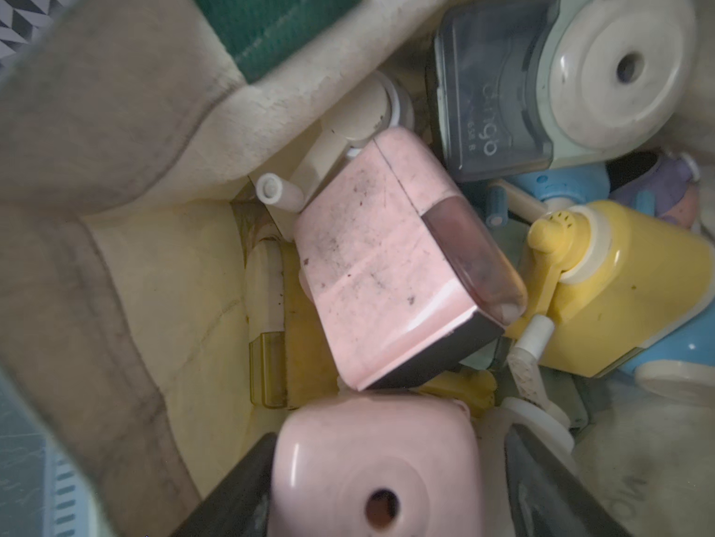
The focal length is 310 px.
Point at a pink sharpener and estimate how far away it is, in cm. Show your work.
Pixel: (369, 466)
Edges: (273, 464), (479, 464)
Apparent size = 479 − 273 = 206 px
Real size ≈ 5.3 cm
Depth = focal length × real size / apparent size = 310 × 5.3 / 206 = 8.0 cm
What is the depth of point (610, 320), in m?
0.144
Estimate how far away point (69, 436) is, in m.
0.069
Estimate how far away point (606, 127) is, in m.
0.117
